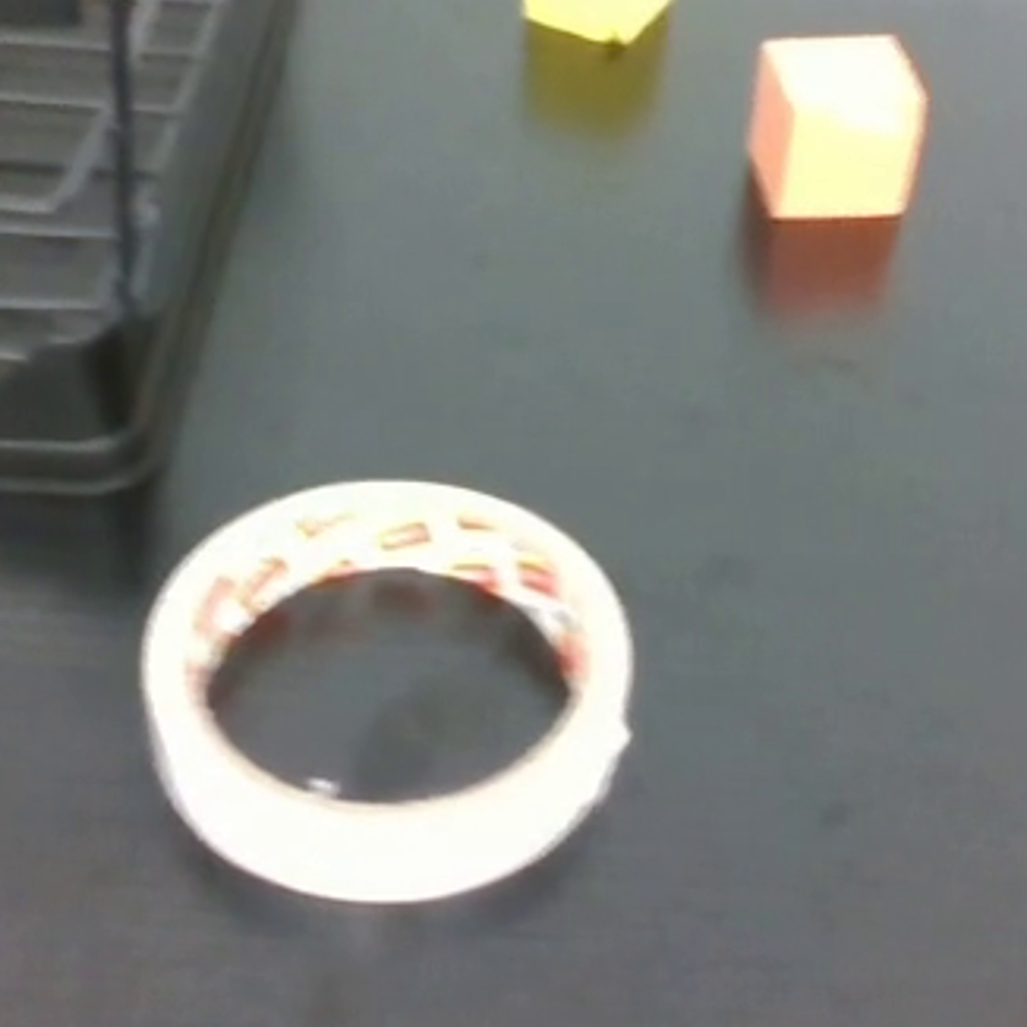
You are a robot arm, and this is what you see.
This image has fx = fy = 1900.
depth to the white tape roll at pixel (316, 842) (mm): 358
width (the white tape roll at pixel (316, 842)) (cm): 9.5
